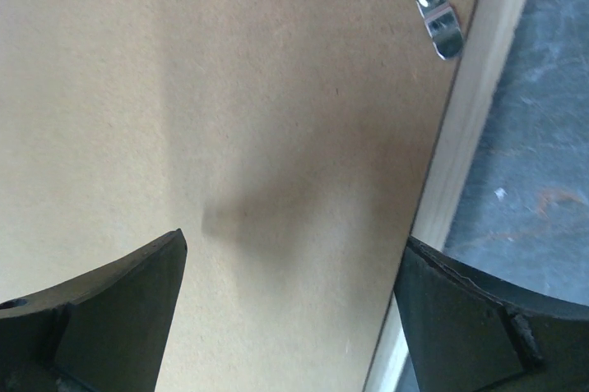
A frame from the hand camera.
How far ahead, along the approach direction, is the metal clip at pixel 439,16 from the gripper fingers, in cm? Answer: 6.5 centimeters
